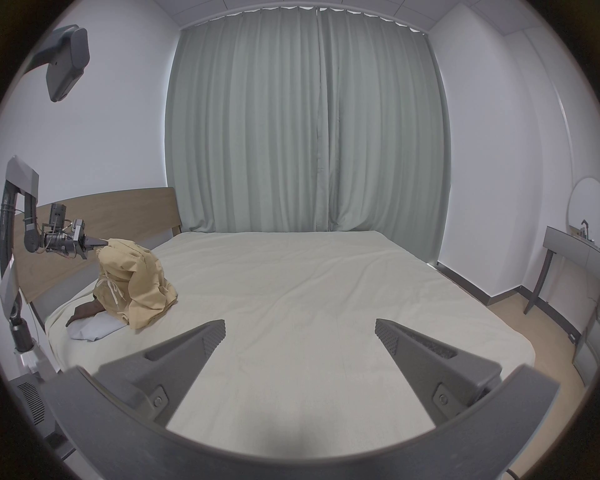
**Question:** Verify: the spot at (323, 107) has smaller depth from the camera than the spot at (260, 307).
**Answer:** no

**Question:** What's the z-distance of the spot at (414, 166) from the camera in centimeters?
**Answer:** 120.5 cm

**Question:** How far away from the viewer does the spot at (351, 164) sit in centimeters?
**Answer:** 126.3 cm

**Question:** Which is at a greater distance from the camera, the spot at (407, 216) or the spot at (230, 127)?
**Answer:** the spot at (407, 216)

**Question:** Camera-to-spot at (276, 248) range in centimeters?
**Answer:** 104.8 cm

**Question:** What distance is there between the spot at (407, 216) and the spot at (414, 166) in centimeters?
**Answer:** 46.6 cm

